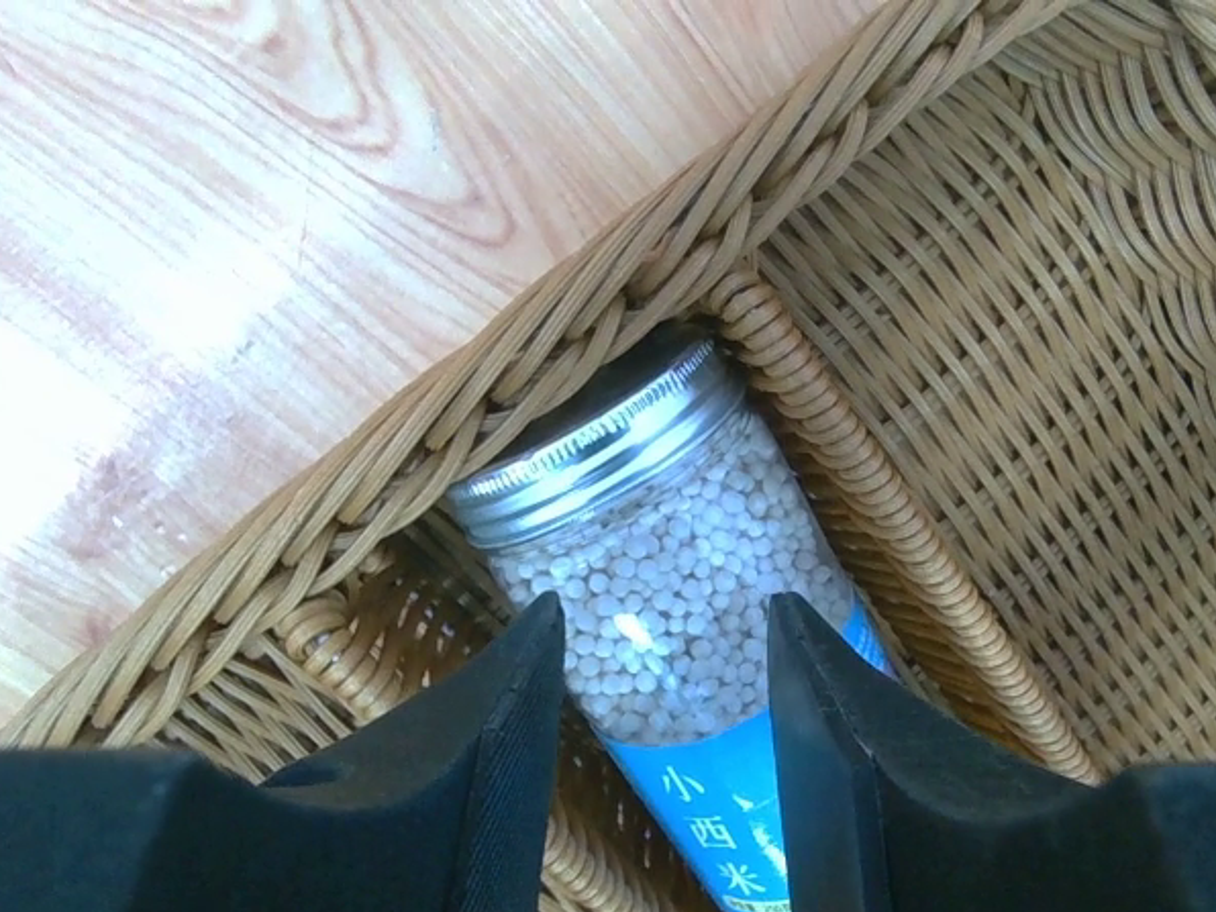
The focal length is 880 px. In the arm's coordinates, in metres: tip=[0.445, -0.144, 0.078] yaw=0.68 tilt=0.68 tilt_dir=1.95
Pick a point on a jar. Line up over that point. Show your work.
Jar: at (637, 515)
Going straight down, the gripper lands at: (682, 608)
Gap right in the image ~ -0.007 m
Gap up in the image ~ 0.016 m
Image right, in the arm's axes = (cos(yaw), sin(yaw)) = (cos(0.68), sin(0.68)) = (0.778, 0.629)
Image up, in the arm's axes = (-sin(yaw), cos(yaw)) = (-0.629, 0.778)
Move = gap right * image right + gap up * image up = -0.007 * (0.778, 0.629) + 0.016 * (-0.629, 0.778) = (-0.016, 0.008) m
Goal = tip + move = (0.445, -0.144) + (-0.016, 0.008) = (0.429, -0.136) m
Distance to move = sqrt((-0.016)**2 + 0.008**2) = 0.018 m
Lined up before the move (within 0.02 m)? 0.018 < 0.02, so yes
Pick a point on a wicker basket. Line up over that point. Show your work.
Wicker basket: at (1035, 249)
Going straight down, the gripper lands at: (682, 608)
Gap right in the image ~ 0.094 m
Gap up in the image ~ 0.064 m
Image right, in the arm's axes = (cos(yaw), sin(yaw)) = (cos(0.68), sin(0.68)) = (0.778, 0.629)
Image up, in the arm's axes = (-sin(yaw), cos(yaw)) = (-0.629, 0.778)
Move = gap right * image right + gap up * image up = 0.094 * (0.778, 0.629) + 0.064 * (-0.629, 0.778) = (0.033, 0.109) m
Goal = tip + move = (0.445, -0.144) + (0.033, 0.109) = (0.478, -0.035) m
Distance to move = sqrt(0.033**2 + 0.109**2) = 0.114 m
Lined up before the move (within 0.02 m)? 0.114 >= 0.02, so no
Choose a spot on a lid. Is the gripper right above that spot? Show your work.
Lid: at (662, 396)
Going straight down, the gripper lands at: (682, 608)
Gap right in the image ~ -0.004 m
Gap up in the image ~ 0.037 m
Image right, in the arm's axes = (cos(yaw), sin(yaw)) = (cos(0.68), sin(0.68)) = (0.778, 0.629)
Image up, in the arm's axes = (-sin(yaw), cos(yaw)) = (-0.629, 0.778)
Move = gap right * image right + gap up * image up = -0.004 * (0.778, 0.629) + 0.037 * (-0.629, 0.778) = (-0.026, 0.026) m
Goal = tip + move = (0.445, -0.144) + (-0.026, 0.026) = (0.419, -0.118) m
Distance to move = sqrt((-0.026)**2 + 0.026**2) = 0.037 m
Lined up (within 0.02 m)? 0.037 >= 0.02, so no
